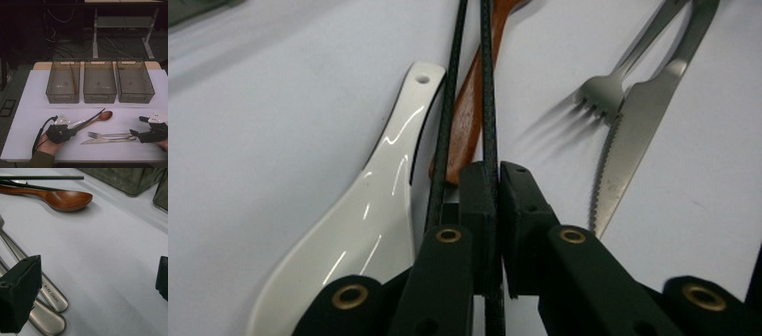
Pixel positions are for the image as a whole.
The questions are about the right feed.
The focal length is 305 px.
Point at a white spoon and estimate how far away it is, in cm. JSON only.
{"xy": [379, 182], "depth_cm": 9.7}
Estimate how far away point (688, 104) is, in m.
0.171
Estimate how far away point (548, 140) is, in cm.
14.5
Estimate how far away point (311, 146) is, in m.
0.126
